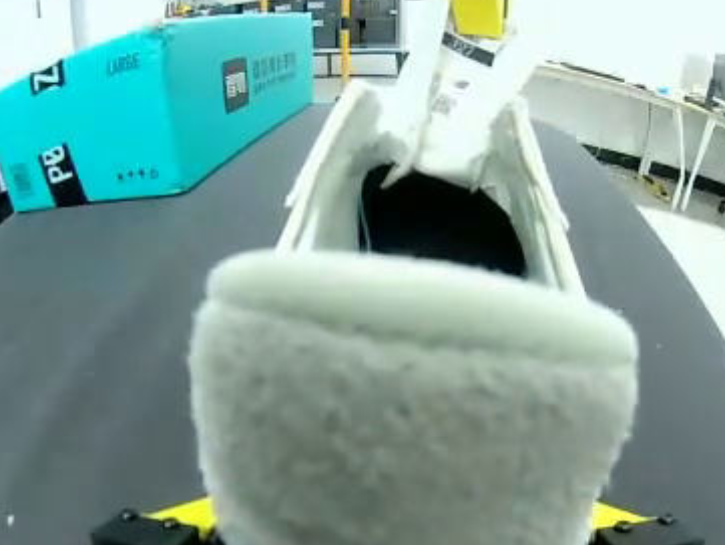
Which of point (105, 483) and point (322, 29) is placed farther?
point (322, 29)

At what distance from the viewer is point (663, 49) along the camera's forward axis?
7.262 ft

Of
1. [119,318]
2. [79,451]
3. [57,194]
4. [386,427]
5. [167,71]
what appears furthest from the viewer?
[57,194]

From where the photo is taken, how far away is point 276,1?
7.496 ft

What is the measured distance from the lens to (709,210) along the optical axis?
2.330 m

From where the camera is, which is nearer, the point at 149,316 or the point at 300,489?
the point at 300,489

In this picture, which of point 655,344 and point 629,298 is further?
point 629,298

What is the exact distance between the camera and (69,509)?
11.6 centimetres

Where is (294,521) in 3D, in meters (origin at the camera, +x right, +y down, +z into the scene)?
(-0.009, 0.032, 0.048)

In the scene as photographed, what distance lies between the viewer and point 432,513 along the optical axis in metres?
0.045

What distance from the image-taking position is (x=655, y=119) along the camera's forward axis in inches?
100.13

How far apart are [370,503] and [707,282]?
7.312 feet

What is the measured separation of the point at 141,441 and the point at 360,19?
2783 millimetres

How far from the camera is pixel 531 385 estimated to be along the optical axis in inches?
1.70

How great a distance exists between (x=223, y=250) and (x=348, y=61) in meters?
2.383

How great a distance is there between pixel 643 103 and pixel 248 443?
3.535 meters

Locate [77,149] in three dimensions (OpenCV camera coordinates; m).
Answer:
(-0.280, -0.134, 0.338)

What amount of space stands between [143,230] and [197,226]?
5.1 centimetres

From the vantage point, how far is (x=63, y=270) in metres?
0.265

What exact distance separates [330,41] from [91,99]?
8.296ft

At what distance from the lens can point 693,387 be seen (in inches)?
6.21

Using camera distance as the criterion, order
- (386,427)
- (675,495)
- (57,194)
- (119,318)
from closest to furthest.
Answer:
1. (386,427)
2. (675,495)
3. (119,318)
4. (57,194)

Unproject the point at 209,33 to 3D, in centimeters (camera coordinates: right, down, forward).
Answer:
(-14.6, -23.3, 33.9)
